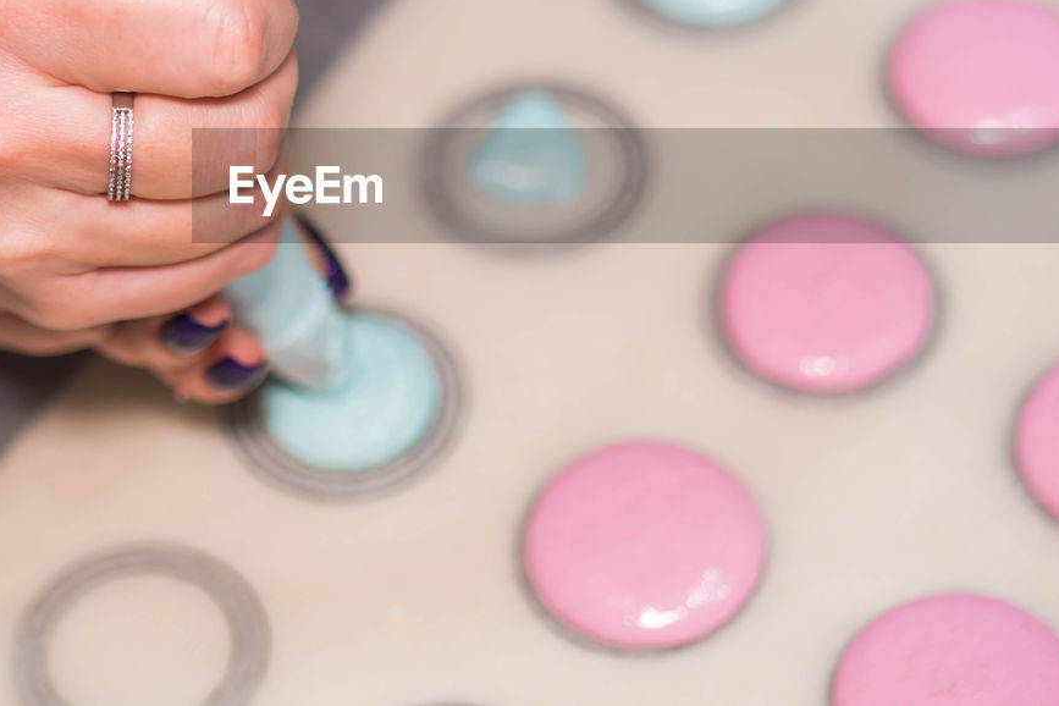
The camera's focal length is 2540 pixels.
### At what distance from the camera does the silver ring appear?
Around 0.404 meters

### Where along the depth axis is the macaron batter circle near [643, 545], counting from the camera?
Around 0.450 meters

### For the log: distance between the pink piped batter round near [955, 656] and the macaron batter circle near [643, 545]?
Around 0.057 meters

